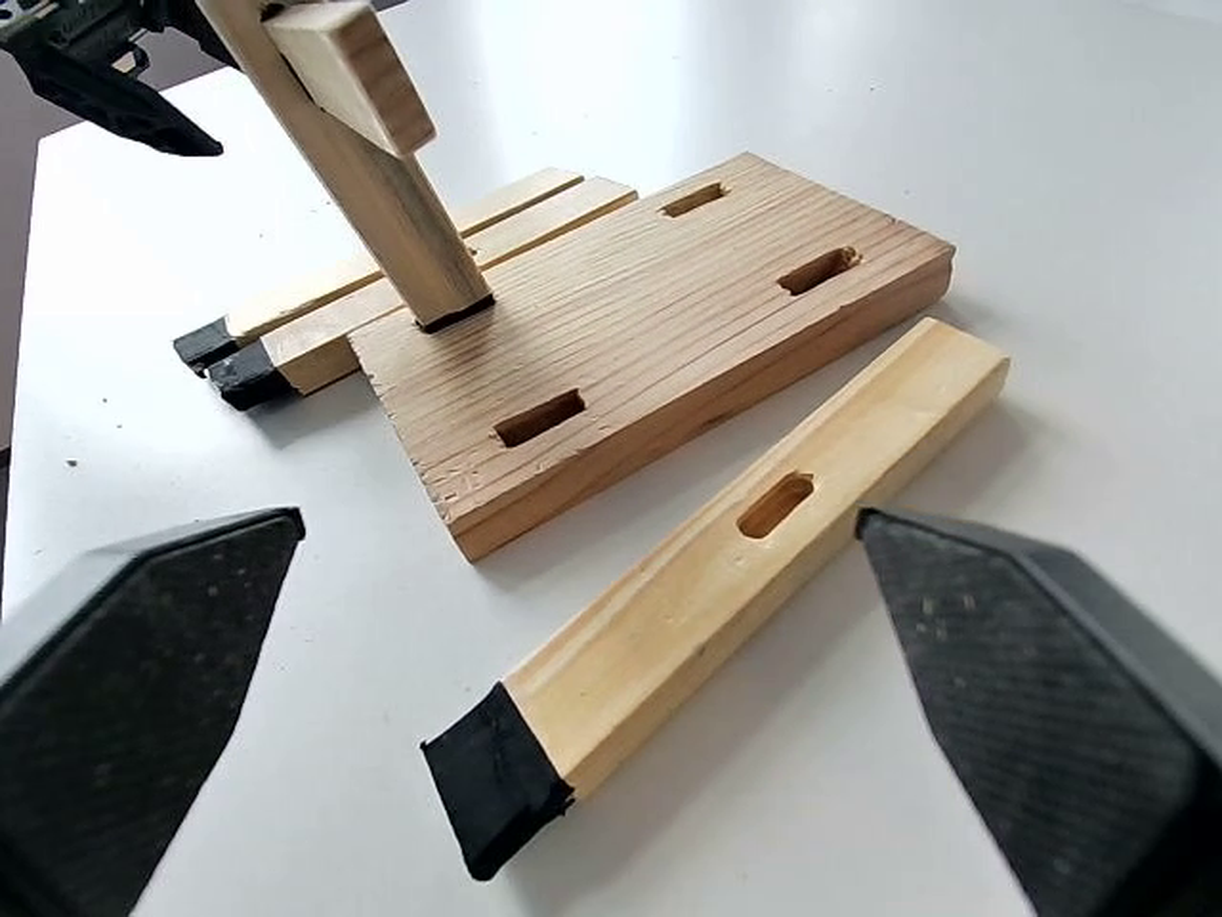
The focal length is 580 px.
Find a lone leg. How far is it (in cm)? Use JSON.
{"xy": [747, 553], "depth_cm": 17.0}
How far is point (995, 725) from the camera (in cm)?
6.5
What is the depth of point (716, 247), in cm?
25.7
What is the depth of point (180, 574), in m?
0.067
